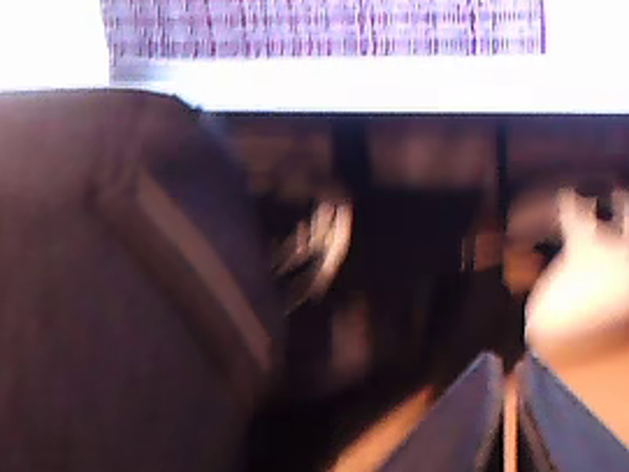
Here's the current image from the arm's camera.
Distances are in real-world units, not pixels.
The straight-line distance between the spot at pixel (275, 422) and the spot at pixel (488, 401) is 42 cm.
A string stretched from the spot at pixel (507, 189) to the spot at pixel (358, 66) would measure 16 cm.
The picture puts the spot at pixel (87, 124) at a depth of 48 cm.
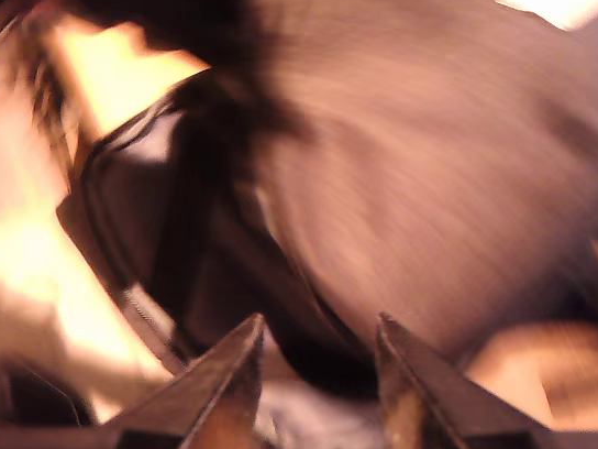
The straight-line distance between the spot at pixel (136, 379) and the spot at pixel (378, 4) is 27 cm.
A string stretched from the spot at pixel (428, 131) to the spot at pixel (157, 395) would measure 20 cm.
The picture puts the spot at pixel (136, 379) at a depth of 33 cm.
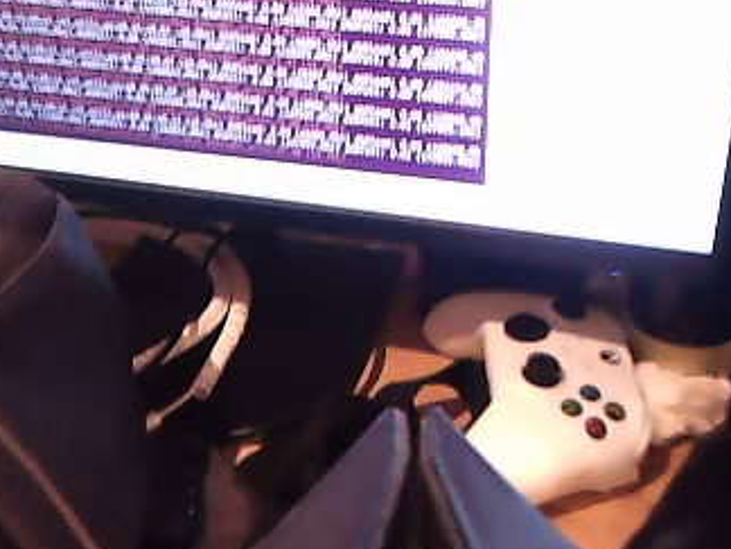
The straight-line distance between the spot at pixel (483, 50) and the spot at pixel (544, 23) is 3 cm.
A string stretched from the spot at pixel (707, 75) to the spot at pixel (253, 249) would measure 33 cm.
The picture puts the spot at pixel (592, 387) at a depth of 50 cm.
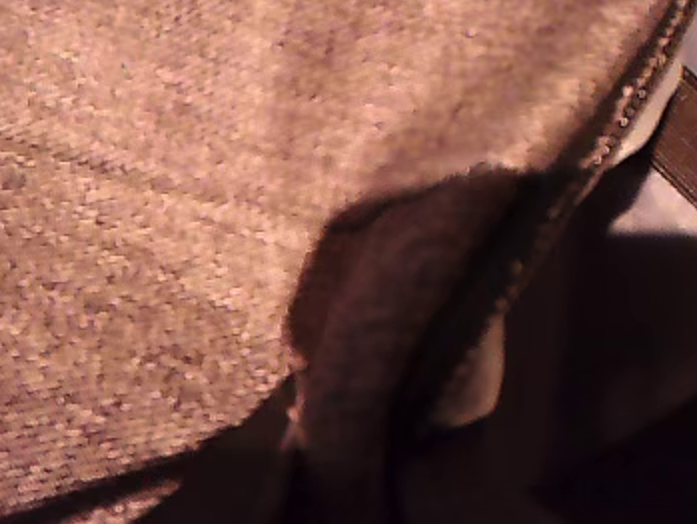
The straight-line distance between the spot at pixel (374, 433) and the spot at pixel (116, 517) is 6 cm.
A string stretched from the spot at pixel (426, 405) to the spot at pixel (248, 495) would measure 3 cm.
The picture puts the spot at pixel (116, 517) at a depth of 15 cm.
